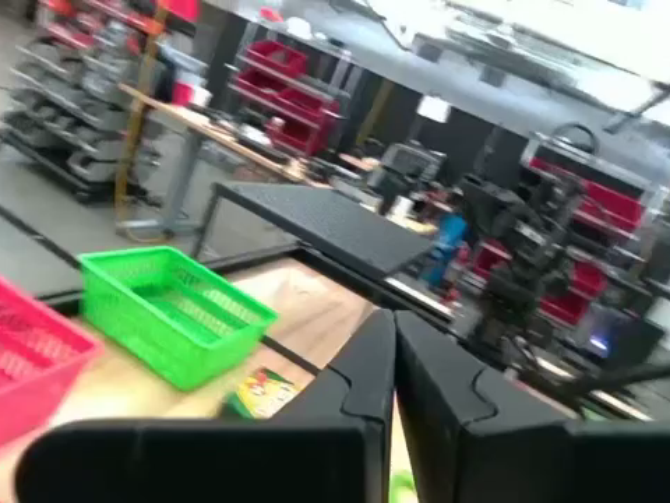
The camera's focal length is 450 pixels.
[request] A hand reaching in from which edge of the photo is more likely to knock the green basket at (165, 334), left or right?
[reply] Left
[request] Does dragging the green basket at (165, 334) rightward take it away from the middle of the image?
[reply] No
